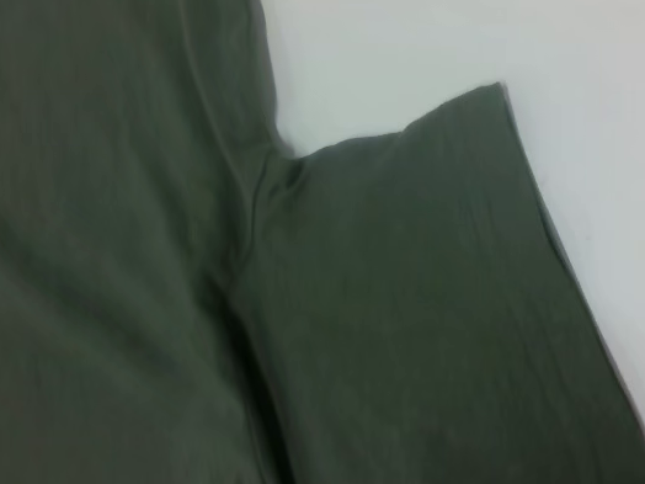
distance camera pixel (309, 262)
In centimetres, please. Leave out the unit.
26.0

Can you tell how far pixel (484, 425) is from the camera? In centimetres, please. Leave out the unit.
21.2

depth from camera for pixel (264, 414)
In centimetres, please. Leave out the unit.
25.3

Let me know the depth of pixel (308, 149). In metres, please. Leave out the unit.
0.277

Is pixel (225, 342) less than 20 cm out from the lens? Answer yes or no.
no

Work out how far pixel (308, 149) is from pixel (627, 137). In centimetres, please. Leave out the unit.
11.3

